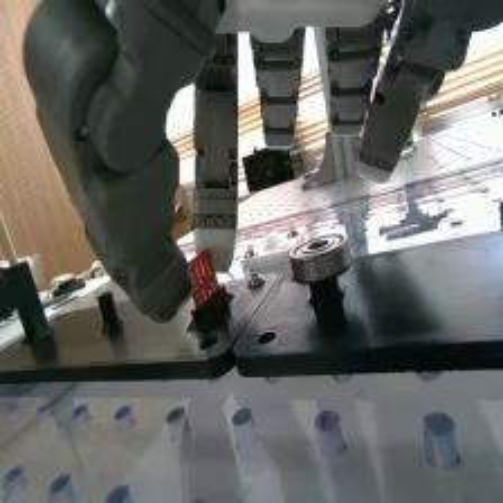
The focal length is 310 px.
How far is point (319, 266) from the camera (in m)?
0.11
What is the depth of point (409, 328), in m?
0.09
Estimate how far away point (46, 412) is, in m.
0.13
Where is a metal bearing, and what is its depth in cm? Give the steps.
Location: (317, 259)
Endpoints: (293, 263), (348, 252)
Apparent size = √((348 − 293)² + (263 − 252)²) = 56 px
Actual size ≈ 2.0 cm
Distance = focal length × actual size / apparent size = 310 × 2.0 / 56 = 11.1 cm
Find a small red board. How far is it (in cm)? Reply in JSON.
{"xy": [200, 270], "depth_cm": 14.4}
